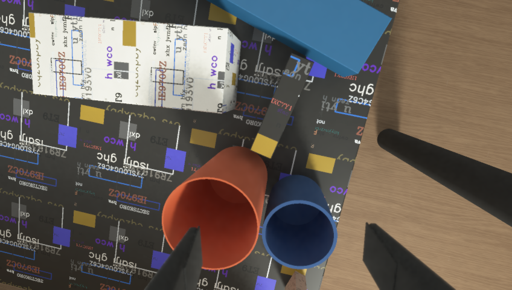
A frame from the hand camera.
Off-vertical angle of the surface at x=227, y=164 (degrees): 1°
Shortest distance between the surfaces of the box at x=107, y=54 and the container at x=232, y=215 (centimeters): 4.8 cm
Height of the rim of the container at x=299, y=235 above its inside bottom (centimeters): 9.0 cm
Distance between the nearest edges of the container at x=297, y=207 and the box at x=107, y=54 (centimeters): 10.8 cm
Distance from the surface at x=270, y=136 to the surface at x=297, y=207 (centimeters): 12.7 cm
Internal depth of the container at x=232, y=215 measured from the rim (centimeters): 14.1 cm
